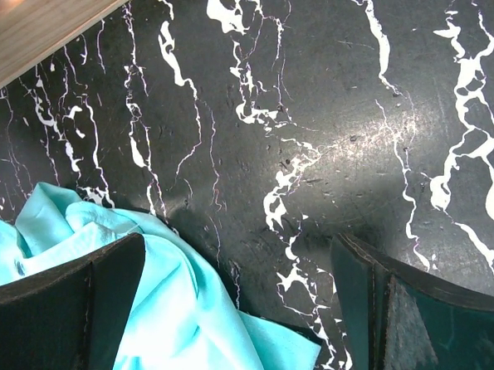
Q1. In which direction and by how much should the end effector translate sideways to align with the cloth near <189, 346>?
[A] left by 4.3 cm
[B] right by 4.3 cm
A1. [A] left by 4.3 cm

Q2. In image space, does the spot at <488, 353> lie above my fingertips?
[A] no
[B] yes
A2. [A] no

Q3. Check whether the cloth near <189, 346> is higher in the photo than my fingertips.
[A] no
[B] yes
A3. [A] no

